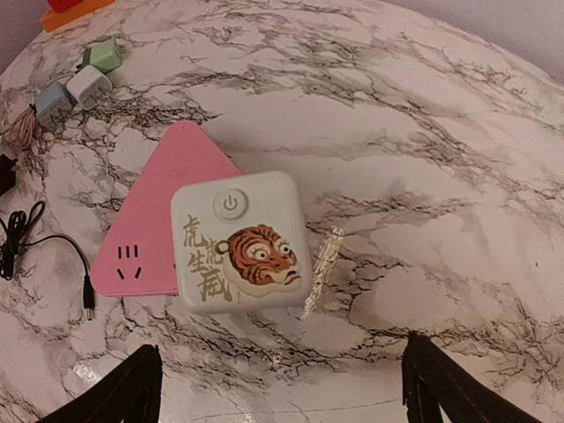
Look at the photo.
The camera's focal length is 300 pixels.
Question: Which way in the image would the black plug adapter seen at column 11, row 176 need to slide to cover the green charger seen at column 104, row 55, right or left?
Answer: Right

Question: If a caption for this image read 'the black plug adapter seen at column 11, row 176 is on the left, the green charger seen at column 104, row 55 is on the right', would the caption contain an error?
Answer: No

